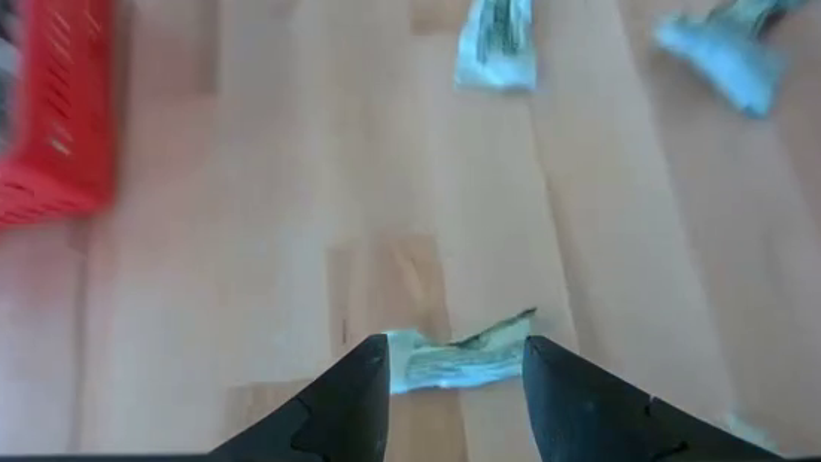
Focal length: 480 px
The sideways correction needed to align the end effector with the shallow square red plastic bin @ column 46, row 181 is 0.134 m left.
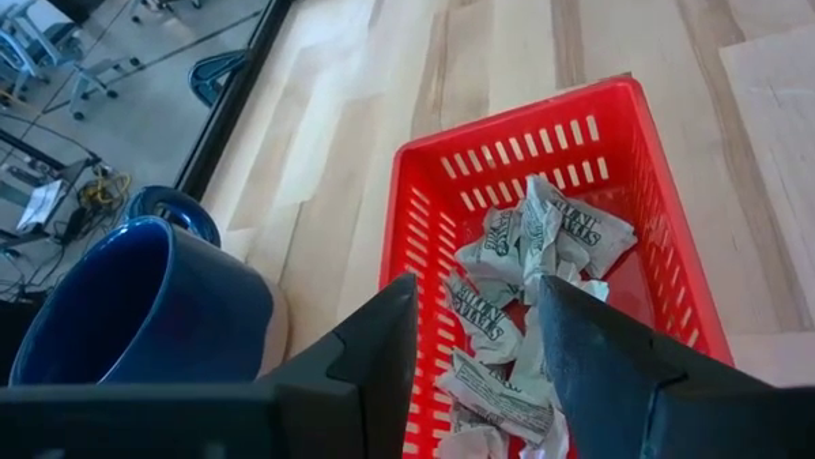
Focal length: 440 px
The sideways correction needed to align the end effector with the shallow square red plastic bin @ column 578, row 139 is 0.054 m right.
